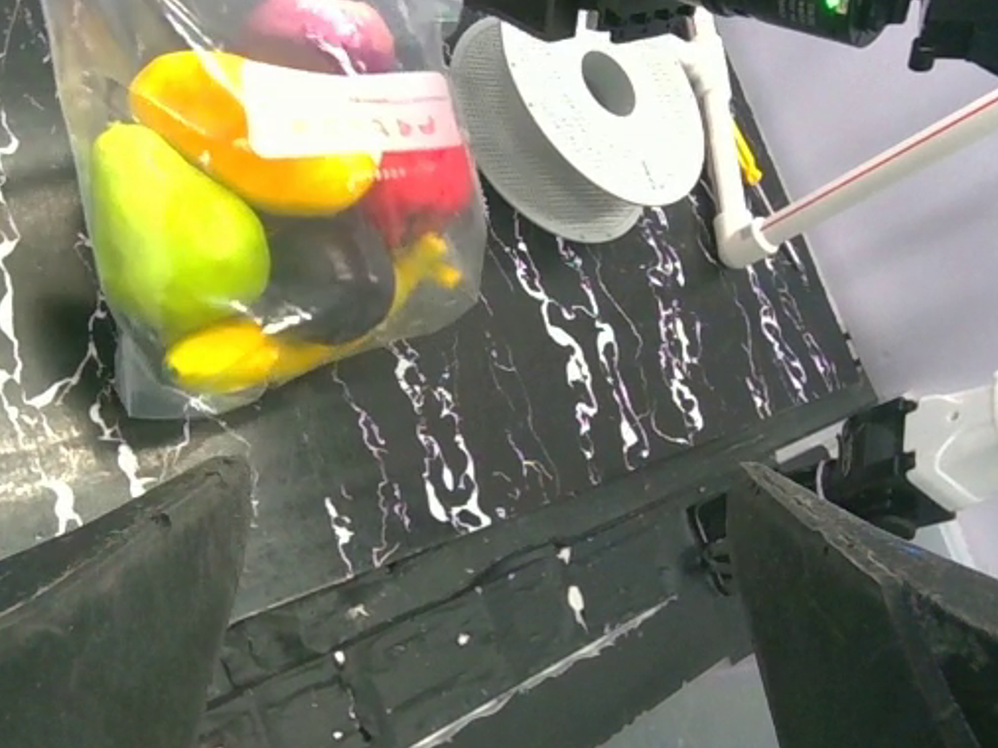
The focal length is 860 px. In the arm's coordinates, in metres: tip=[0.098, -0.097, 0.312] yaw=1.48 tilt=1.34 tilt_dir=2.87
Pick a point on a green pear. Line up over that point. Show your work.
Green pear: pixel (178, 237)
Spot straight below the gripper: (79, 633)
Error right in the image ~ -0.012 m, after correcting for the viewing angle (in raw pixels, the point is right of the landing spot)
Error up in the image ~ 0.143 m
Image right, in the arm's axes = (cos(yaw), sin(yaw)) = (cos(1.48), sin(1.48)) = (0.091, 0.996)
Image up, in the arm's axes = (-sin(yaw), cos(yaw)) = (-0.996, 0.091)
Move = error right * image right + error up * image up = -0.012 * (0.091, 0.996) + 0.143 * (-0.996, 0.091) = (-0.144, 0.001) m
New position = tip + move = (0.098, -0.097) + (-0.144, 0.001) = (-0.046, -0.096) m
Length of the move = sqrt((-0.144)**2 + 0.001**2) = 0.144 m
Lined up already (within 0.02 m)? 0.144 >= 0.02, so no
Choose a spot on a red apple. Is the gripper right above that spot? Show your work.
Red apple: pixel (312, 30)
Spot straight below the gripper: (79, 633)
Error right in the image ~ 0.028 m
Error up in the image ~ 0.265 m
Image right, in the arm's axes = (cos(yaw), sin(yaw)) = (cos(1.48), sin(1.48)) = (0.091, 0.996)
Image up, in the arm's axes = (-sin(yaw), cos(yaw)) = (-0.996, 0.091)
Move = error right * image right + error up * image up = 0.028 * (0.091, 0.996) + 0.265 * (-0.996, 0.091) = (-0.261, 0.052) m
New position = tip + move = (0.098, -0.097) + (-0.261, 0.052) = (-0.163, -0.045) m
Length of the move = sqrt((-0.261)**2 + 0.052**2) = 0.266 m
Lined up (within 0.02 m)? 0.266 >= 0.02, so no
